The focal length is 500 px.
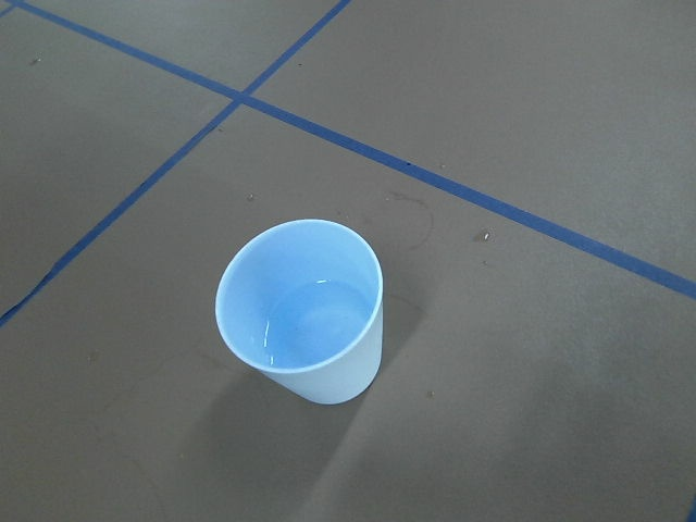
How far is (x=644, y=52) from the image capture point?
1.238 ft

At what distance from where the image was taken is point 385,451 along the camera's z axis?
261 millimetres

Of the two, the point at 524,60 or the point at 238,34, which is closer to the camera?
the point at 524,60

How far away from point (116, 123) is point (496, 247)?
34.6 centimetres

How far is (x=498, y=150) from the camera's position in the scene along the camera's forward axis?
0.353 metres

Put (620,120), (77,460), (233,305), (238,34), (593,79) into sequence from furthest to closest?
(238,34) → (593,79) → (620,120) → (77,460) → (233,305)

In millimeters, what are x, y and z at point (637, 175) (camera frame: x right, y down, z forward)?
(186, -54, 322)

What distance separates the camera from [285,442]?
273mm

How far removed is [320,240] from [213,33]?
344 mm

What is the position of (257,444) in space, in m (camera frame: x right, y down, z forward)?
(-0.050, 0.101, 0.275)

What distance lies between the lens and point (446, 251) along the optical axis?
317 millimetres

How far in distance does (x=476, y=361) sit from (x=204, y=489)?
0.162 meters

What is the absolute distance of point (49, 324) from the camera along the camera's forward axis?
1.122ft

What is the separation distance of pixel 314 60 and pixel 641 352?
0.340m

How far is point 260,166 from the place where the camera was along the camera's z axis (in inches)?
15.17

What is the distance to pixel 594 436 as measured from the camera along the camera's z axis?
0.248m

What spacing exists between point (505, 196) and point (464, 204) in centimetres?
2.7

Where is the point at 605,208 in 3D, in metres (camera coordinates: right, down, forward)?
(0.161, -0.032, 0.313)

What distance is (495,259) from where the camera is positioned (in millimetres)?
308

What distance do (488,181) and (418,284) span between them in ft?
0.301

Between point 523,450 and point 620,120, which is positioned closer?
point 523,450

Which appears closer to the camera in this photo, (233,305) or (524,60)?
(233,305)

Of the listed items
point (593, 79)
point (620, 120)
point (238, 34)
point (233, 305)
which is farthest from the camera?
point (238, 34)
